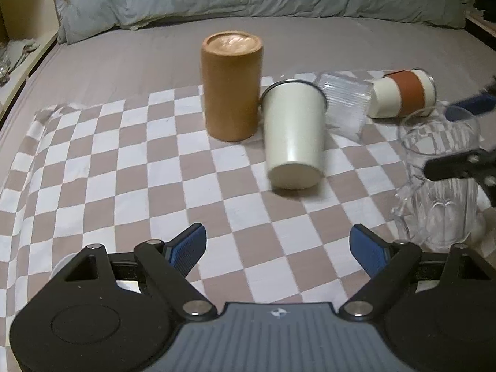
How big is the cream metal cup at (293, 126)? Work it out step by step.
Actual span ≈ 12.2 cm
Endpoints: (293, 79), (293, 189)
Span in the image = 189 - 79 = 110 px
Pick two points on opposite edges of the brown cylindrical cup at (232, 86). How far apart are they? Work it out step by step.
Actual span ≈ 6.3 cm
Endpoints: (203, 86), (259, 86)
Span in the image = 259 - 203 = 56 px
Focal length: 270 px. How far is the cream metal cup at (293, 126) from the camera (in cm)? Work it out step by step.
Distance from the camera = focal length * actual span / span in the image = 270 * 12.2 / 110 = 29.9 cm
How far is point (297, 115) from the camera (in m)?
0.28
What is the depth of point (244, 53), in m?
0.26
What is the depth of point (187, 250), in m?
0.11
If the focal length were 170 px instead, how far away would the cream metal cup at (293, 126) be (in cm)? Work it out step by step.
Distance from the camera = focal length * actual span / span in the image = 170 * 12.2 / 110 = 18.9 cm
